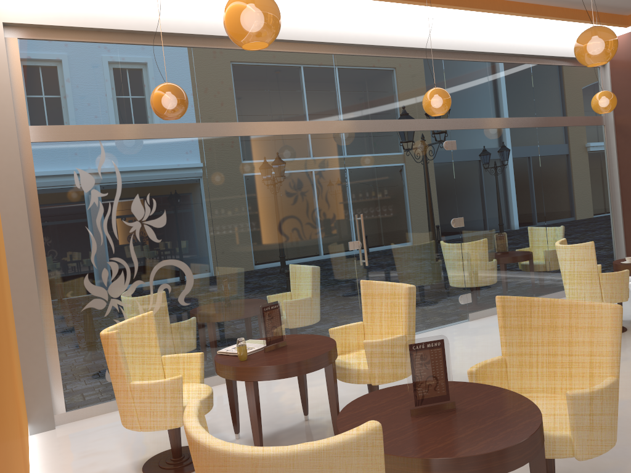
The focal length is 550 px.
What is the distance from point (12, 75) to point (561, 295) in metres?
7.36

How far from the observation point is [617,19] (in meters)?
7.87

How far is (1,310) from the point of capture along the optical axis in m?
2.76

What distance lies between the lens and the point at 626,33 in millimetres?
8197

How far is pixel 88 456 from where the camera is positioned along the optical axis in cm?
406

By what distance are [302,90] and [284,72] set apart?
273 mm

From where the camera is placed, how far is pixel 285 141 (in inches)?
233

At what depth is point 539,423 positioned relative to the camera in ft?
7.14

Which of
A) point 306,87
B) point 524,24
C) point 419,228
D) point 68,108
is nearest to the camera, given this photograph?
point 68,108

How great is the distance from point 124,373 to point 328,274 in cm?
307

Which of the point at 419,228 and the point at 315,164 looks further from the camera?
the point at 419,228

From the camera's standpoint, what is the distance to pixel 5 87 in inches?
181

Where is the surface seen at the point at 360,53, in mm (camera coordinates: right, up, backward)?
(522, 2136, -6390)

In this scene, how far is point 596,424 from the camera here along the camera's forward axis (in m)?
2.50

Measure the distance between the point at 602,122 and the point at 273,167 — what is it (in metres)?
5.69

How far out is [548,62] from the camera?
7.94 metres

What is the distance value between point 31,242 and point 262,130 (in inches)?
97.4

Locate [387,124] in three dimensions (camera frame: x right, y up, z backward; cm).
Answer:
(87, 134, -656)

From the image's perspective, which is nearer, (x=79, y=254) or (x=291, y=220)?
(x=79, y=254)

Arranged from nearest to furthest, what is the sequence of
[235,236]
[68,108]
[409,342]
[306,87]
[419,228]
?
[409,342] → [68,108] → [235,236] → [306,87] → [419,228]

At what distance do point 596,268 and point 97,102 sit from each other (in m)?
5.20

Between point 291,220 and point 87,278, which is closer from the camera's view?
point 87,278

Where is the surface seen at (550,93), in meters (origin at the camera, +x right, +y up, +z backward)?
(3.42, 2.08, -7.96)
